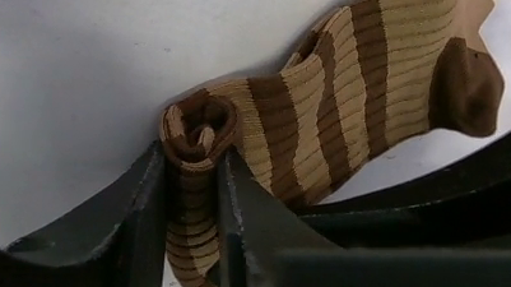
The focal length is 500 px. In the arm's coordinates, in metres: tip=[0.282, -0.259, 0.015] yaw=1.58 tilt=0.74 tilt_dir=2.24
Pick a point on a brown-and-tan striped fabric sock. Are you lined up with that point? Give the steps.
Brown-and-tan striped fabric sock: at (395, 66)
Spot straight below the gripper: (193, 151)
Offset right in the picture ≈ 0.092 m
Offset up in the picture ≈ 0.006 m
Picture right, in the arm's axes = (cos(yaw), sin(yaw)) = (cos(1.58), sin(1.58)) = (-0.009, 1.000)
Picture up, in the arm's axes = (-sin(yaw), cos(yaw)) = (-1.000, -0.009)
Move = offset right × picture right + offset up × picture up = 0.092 × (-0.009, 1.000) + 0.006 × (-1.000, -0.009) = (-0.007, 0.092) m
Target = tip + move = (0.282, -0.259) + (-0.007, 0.092) = (0.275, -0.167) m
Length of the move = √((-0.007)² + 0.092²) = 0.092 m
Lined up (within 0.02 m)? 0.092 ≥ 0.02, so no
